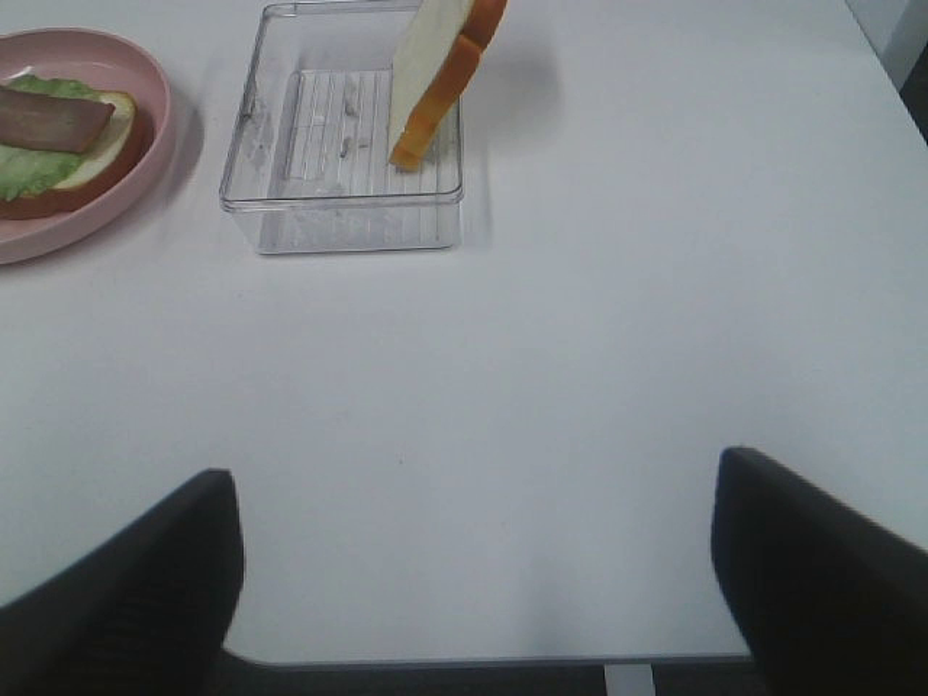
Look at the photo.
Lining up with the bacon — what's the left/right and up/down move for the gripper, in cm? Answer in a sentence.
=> 25.5 centimetres to the left and 2.6 centimetres up should do it.
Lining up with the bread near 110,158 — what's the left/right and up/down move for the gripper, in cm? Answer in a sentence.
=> 20.8 centimetres to the left and 0.6 centimetres up should do it.
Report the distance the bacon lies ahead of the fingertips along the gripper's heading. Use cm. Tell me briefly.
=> Approx. 36.9 centimetres.
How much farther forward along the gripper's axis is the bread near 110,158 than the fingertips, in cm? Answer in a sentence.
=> I'd say 35.6 centimetres.
